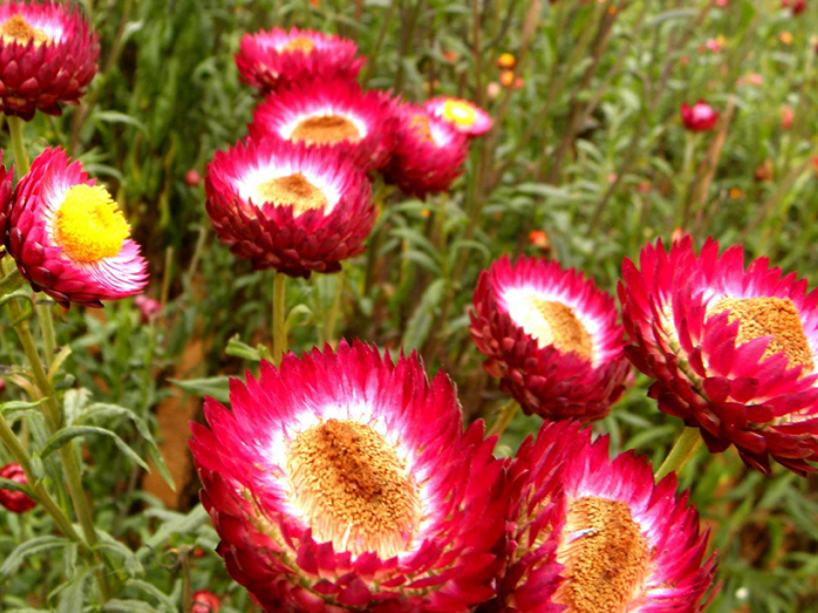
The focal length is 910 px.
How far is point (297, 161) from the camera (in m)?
0.28
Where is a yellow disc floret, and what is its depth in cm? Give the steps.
Location: (89, 224)
Edges: (74, 185), (104, 258)
Size in pixels = sqrt((104 - 74)^2 + (258 - 185)^2) = 79 px
Real size: about 1.7 cm
Distance = focal length * real size / size in pixels = 910 * 1.7 / 79 = 19.6 cm
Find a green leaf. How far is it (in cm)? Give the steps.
Location: (89, 430)
Edges: (48, 440), (147, 463)
Size in pixels = sqrt((147 - 48)^2 + (463 - 440)^2) = 102 px
Real size: about 2.4 cm
Distance = focal length * real size / size in pixels = 910 * 2.4 / 102 = 21.4 cm
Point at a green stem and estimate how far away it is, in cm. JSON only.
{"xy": [16, 453], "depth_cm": 21.0}
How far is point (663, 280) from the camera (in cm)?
20.3
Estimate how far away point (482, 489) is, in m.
0.16
